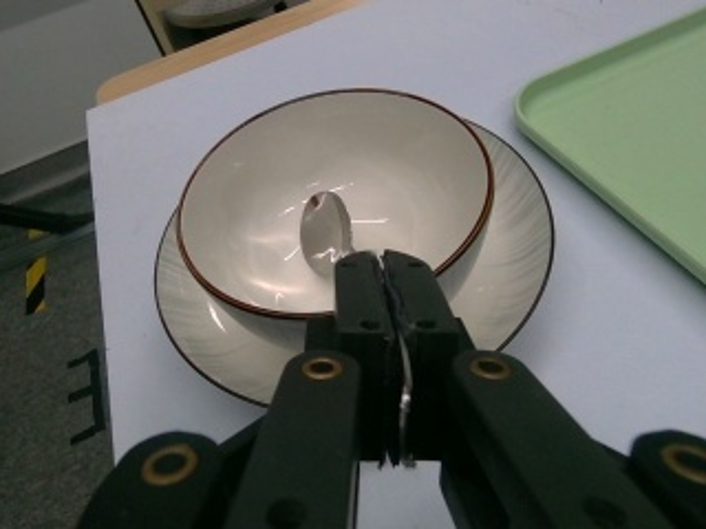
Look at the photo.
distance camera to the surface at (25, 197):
130 cm
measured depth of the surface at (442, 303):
9 cm
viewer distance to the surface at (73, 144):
130 cm
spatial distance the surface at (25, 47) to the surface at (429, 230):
133 cm
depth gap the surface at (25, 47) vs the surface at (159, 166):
79 cm
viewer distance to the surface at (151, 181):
31 cm
